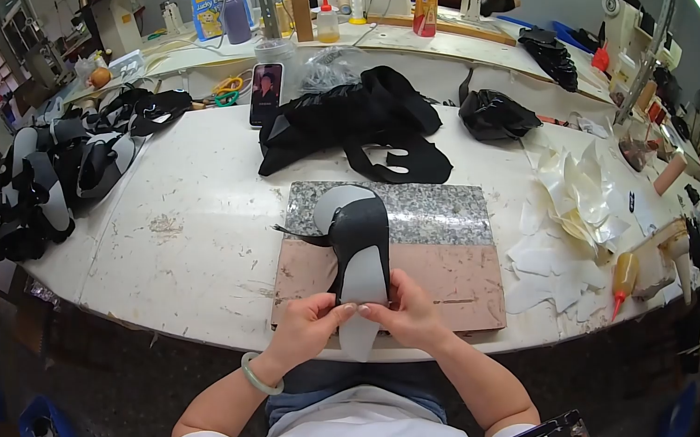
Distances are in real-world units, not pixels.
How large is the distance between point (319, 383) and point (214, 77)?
2.868 ft

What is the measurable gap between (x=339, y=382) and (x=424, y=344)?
235mm

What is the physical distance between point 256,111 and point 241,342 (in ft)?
1.706

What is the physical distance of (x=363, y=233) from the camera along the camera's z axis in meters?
0.347

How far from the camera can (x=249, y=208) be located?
0.539 metres

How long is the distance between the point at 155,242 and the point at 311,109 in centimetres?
42.7

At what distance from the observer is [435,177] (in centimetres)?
57.0

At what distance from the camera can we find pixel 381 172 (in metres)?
0.569

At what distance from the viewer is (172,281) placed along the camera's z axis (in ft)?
1.505

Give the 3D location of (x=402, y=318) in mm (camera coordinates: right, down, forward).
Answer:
(63, 115, 316)

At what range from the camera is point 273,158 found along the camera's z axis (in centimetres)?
55.3

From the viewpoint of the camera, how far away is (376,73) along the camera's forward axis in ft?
2.019

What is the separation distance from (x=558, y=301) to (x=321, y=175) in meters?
0.541

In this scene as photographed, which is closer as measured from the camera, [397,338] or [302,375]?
[397,338]

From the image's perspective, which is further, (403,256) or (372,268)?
(403,256)

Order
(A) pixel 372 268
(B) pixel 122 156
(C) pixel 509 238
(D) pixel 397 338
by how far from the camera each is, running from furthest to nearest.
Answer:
(B) pixel 122 156 > (C) pixel 509 238 > (A) pixel 372 268 > (D) pixel 397 338

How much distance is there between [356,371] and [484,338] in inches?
9.18

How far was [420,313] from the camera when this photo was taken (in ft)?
1.034

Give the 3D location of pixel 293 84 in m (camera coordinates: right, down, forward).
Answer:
(-0.139, -0.346, 0.677)

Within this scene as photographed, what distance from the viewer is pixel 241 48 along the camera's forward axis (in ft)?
2.455

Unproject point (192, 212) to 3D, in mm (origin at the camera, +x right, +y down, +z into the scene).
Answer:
(-328, -13, 536)

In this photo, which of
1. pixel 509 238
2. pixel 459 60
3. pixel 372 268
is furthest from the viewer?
pixel 459 60
